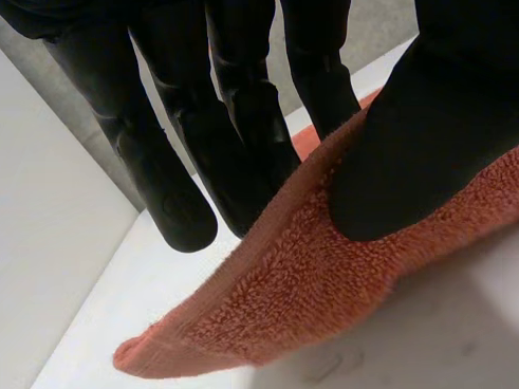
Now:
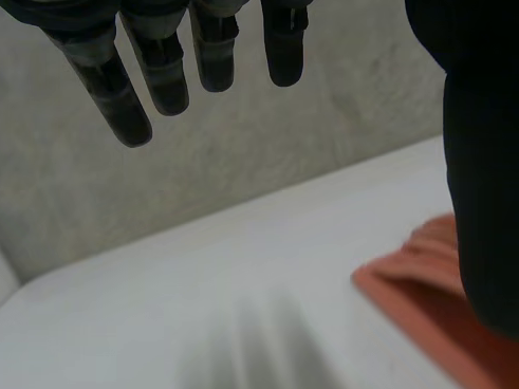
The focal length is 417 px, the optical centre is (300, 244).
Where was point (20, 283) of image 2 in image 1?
[139, 211]
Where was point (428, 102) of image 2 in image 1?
out of view
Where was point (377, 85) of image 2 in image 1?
out of view
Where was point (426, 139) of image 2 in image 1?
out of view
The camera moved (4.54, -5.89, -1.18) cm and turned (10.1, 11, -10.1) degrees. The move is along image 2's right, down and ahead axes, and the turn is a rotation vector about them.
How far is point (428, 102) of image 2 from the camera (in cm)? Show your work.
Same point in image 1: out of view, so can't triangulate
Depth: about 72.9 cm
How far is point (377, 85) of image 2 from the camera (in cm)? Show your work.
Same point in image 1: out of view, so can't triangulate
Depth: about 70.0 cm
